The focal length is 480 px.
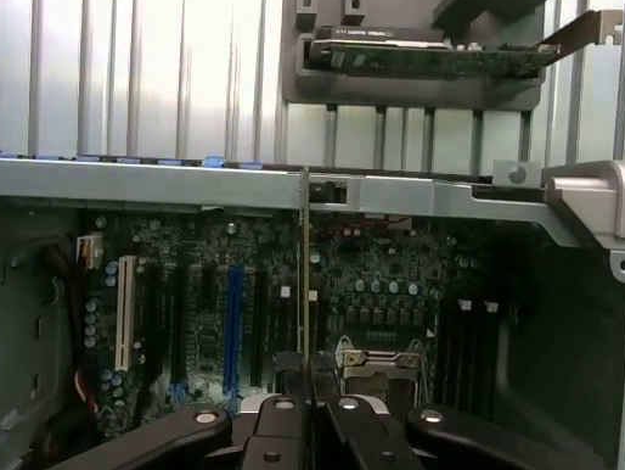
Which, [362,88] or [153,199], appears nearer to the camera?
[153,199]

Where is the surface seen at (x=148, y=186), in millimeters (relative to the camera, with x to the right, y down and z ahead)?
(-74, -22, 212)

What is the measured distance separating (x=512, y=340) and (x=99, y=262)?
0.319m

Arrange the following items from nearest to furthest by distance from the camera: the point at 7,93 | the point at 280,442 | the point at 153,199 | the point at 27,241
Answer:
the point at 280,442
the point at 153,199
the point at 27,241
the point at 7,93

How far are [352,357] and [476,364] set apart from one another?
0.324 feet

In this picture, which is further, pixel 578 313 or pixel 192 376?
pixel 192 376

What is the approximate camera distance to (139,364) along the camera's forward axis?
1.195 feet

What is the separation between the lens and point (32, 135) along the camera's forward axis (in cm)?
36.5

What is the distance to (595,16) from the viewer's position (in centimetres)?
27.5

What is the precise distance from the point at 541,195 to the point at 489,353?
0.600 ft

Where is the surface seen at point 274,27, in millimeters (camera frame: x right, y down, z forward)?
(-31, -166, 376)

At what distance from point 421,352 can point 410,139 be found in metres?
0.170

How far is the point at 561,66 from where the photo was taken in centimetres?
40.0

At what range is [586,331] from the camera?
0.910 ft

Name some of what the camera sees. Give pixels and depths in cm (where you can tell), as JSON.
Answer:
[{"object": "motherboard", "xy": [232, 292], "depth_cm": 36.5}, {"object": "ram", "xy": [307, 268]}]

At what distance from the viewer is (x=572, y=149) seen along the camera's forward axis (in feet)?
1.329

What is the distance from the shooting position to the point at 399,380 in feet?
1.245

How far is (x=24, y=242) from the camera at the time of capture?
10.98 inches
